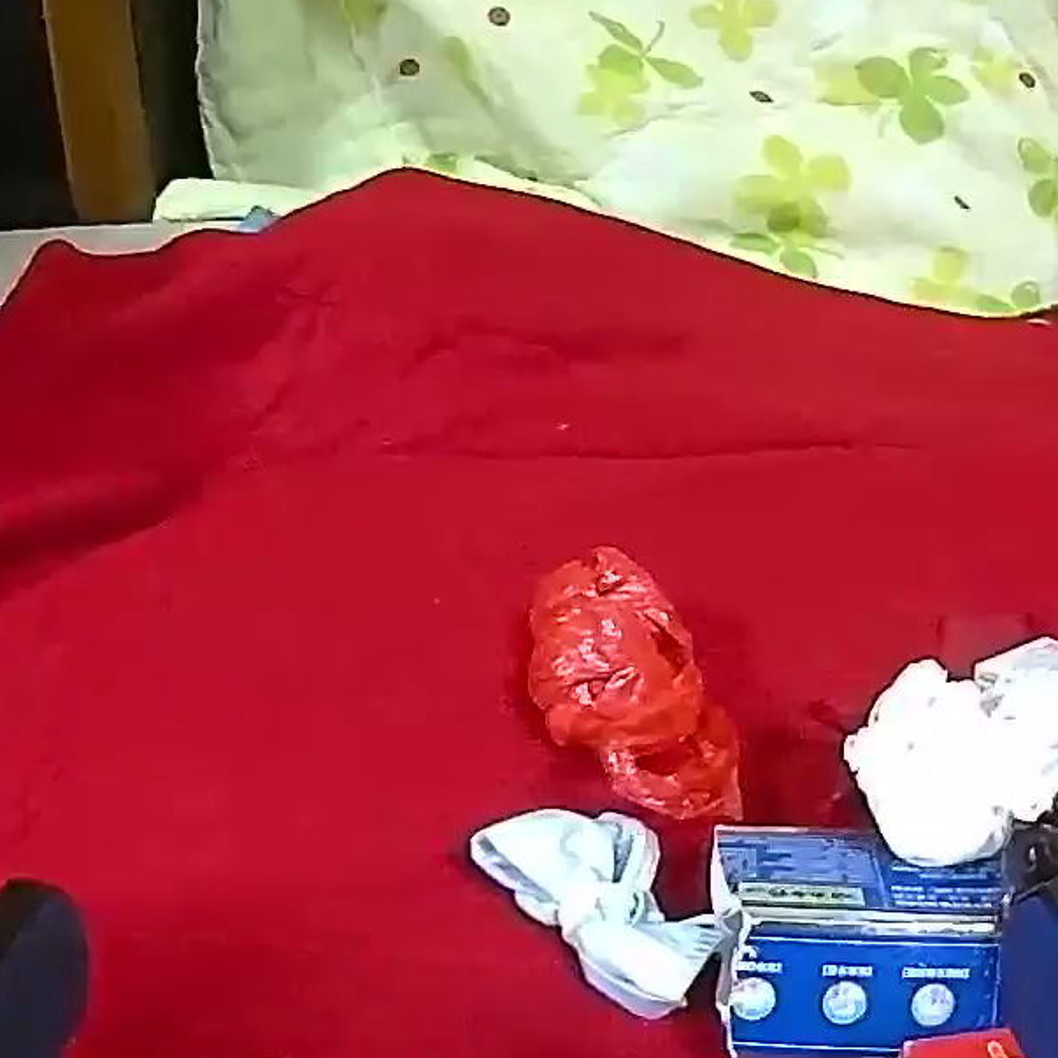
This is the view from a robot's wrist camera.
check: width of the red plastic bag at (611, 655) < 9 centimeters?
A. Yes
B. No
A
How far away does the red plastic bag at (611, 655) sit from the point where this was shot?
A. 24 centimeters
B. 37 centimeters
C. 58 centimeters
B
